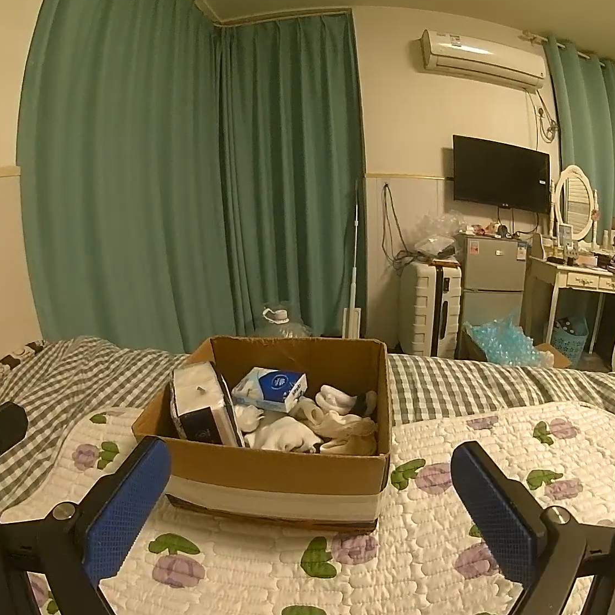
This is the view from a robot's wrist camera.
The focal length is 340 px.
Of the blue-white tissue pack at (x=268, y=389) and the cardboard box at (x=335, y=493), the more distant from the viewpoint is the blue-white tissue pack.
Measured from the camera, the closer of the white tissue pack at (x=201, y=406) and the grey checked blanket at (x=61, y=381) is the white tissue pack.
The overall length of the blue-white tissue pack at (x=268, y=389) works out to 3.0 inches.
